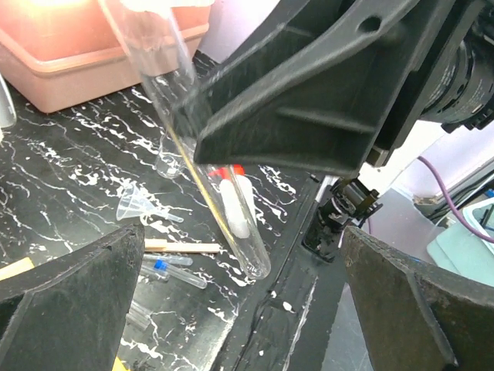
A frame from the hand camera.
From which side should air be blown at the wooden stick at 155,245 to move it toward the photo's middle, right or left? Answer: left
Which side of the image is free of the tube at 157,63, right or left? Answer: right
If the image were rotated by four quarter turns, would the tube at 157,63 sit on the right or left? Answer: left
